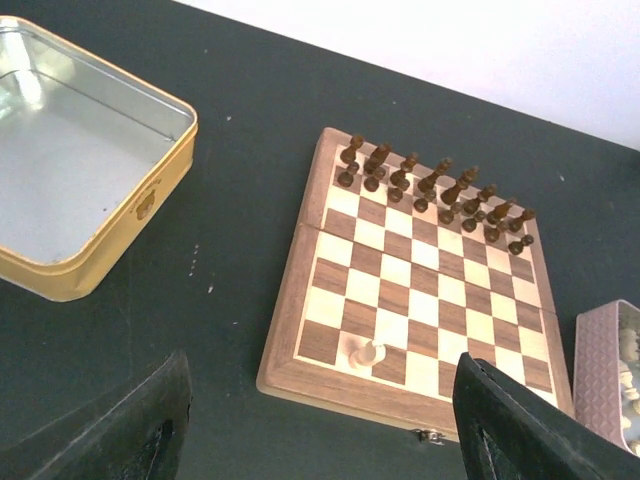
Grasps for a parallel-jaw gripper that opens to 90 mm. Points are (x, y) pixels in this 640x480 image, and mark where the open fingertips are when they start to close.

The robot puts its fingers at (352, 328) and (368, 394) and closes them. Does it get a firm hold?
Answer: Yes

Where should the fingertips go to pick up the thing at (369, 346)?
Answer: [[348, 338], [374, 382]]

